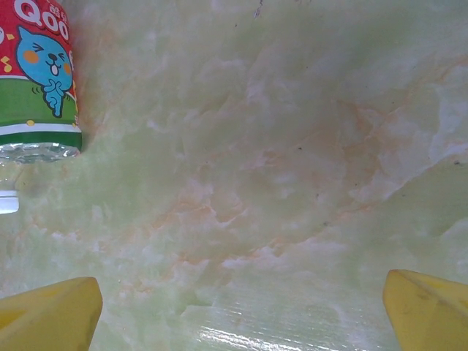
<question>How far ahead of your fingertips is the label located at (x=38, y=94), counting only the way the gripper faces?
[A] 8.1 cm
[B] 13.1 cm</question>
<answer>B</answer>
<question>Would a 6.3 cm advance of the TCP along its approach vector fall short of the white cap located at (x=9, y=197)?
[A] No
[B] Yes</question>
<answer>B</answer>
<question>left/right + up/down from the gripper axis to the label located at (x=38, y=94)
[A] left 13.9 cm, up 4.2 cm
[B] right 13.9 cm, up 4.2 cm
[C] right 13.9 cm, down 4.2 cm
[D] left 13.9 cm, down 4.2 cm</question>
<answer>A</answer>
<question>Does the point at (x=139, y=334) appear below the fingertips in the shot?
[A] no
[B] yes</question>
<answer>B</answer>
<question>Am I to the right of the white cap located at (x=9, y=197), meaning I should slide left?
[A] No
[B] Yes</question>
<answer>B</answer>
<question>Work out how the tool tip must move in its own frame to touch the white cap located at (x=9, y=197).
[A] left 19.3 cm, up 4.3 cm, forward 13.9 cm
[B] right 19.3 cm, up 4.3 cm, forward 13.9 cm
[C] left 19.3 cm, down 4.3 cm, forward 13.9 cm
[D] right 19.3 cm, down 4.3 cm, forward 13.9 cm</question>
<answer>C</answer>
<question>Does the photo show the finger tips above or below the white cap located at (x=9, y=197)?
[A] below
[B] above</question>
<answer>A</answer>
